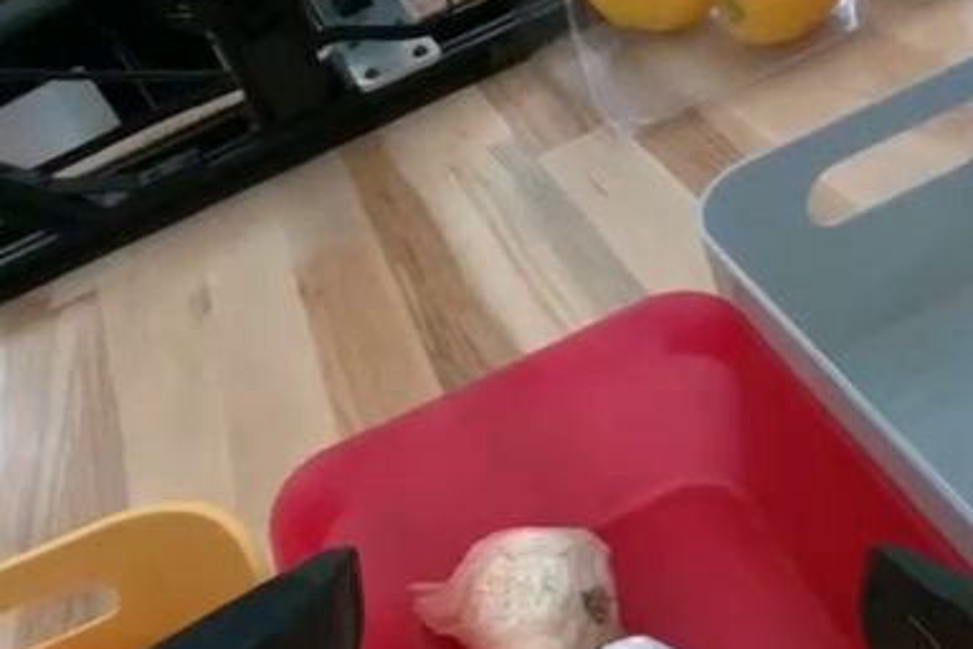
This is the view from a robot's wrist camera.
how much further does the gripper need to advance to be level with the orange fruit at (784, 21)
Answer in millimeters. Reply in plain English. The approach depth from the fingertips to the orange fruit at (784, 21) is about 333 millimeters.
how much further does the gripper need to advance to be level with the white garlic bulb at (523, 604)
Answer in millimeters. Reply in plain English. The approach depth from the fingertips to the white garlic bulb at (523, 604) is about 77 millimeters.
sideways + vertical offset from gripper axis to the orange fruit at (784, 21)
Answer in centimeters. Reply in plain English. In gripper coordinates, pointing the fingers straight at the orange fruit at (784, 21) calls for a shift of 10.4 centimeters right and 10.8 centimeters up.
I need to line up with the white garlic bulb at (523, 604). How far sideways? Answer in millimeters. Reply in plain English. The lateral move that lines the hand up with the white garlic bulb at (523, 604) is 14 millimeters left.
